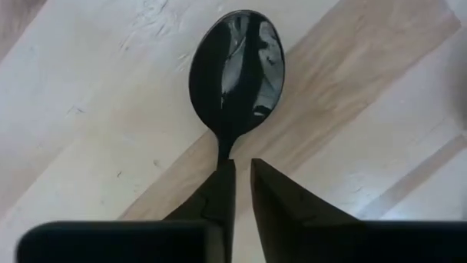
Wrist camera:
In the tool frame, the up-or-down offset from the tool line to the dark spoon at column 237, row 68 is 4.4 centimetres up.
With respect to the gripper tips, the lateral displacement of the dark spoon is 0.4 centimetres to the left.
